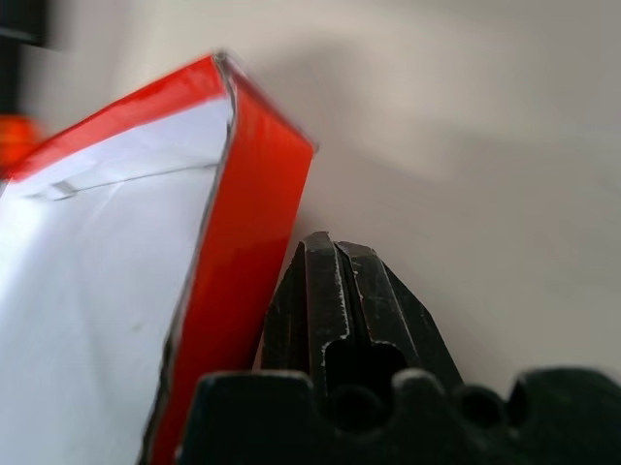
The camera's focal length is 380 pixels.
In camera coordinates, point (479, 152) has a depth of 9.7 cm.
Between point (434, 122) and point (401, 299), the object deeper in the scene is point (434, 122).
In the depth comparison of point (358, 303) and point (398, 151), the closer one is point (358, 303).
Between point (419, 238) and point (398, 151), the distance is 2.6 cm.
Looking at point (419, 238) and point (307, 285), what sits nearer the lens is point (307, 285).
